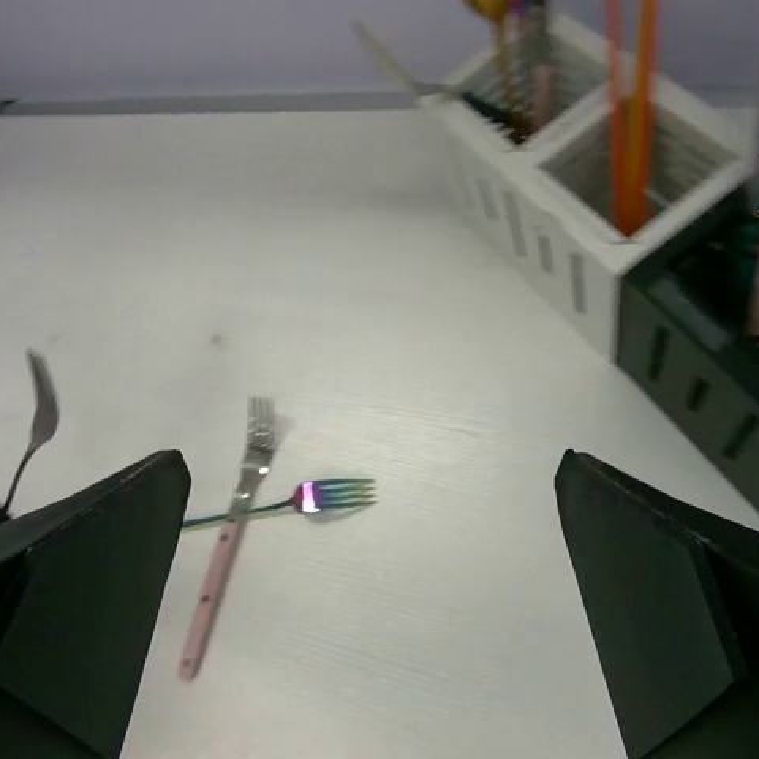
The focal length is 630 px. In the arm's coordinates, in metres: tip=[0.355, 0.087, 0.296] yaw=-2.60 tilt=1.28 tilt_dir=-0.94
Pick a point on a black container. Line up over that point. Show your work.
Black container: at (728, 396)
Spot straight below the gripper: (508, 581)
Gap right in the picture ~ 0.126 m
Gap up in the picture ~ 0.074 m
Picture right, in the arm's axes = (cos(yaw), sin(yaw)) = (cos(-2.60), sin(-2.60)) = (-0.857, -0.516)
Picture up, in the arm's axes = (-sin(yaw), cos(yaw)) = (0.516, -0.857)
Move = gap right * picture right + gap up * picture up = 0.126 * (-0.857, -0.516) + 0.074 * (0.516, -0.857) = (-0.070, -0.128) m
Target = tip + move = (0.355, 0.087) + (-0.070, -0.128) = (0.285, -0.041) m
Distance to move = sqrt((-0.070)**2 + (-0.128)**2) = 0.146 m
Lined up before moving (within 0.02 m)? 0.146 >= 0.02, so no
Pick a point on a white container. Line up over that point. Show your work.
White container: at (546, 236)
Spot straight below the gripper: (508, 581)
Gap right in the picture ~ 0.050 m
Gap up in the picture ~ 0.190 m
Picture right, in the arm's axes = (cos(yaw), sin(yaw)) = (cos(-2.60), sin(-2.60)) = (-0.857, -0.516)
Picture up, in the arm's axes = (-sin(yaw), cos(yaw)) = (0.516, -0.857)
Move = gap right * picture right + gap up * picture up = 0.050 * (-0.857, -0.516) + 0.190 * (0.516, -0.857) = (0.055, -0.189) m
Target = tip + move = (0.355, 0.087) + (0.055, -0.189) = (0.410, -0.102) m
Distance to move = sqrt(0.055**2 + (-0.189)**2) = 0.197 m
Lined up before moving (within 0.02 m)? 0.197 >= 0.02, so no
